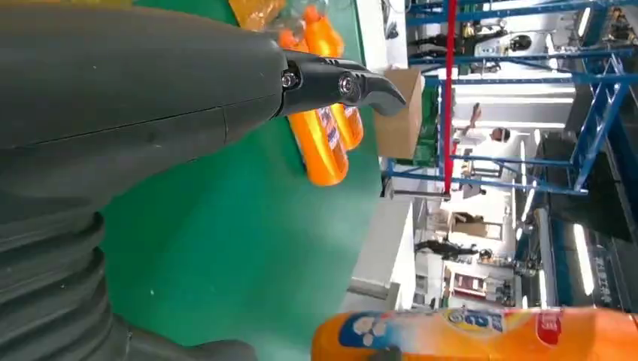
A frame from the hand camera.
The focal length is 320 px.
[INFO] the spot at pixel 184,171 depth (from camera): 13.5 inches
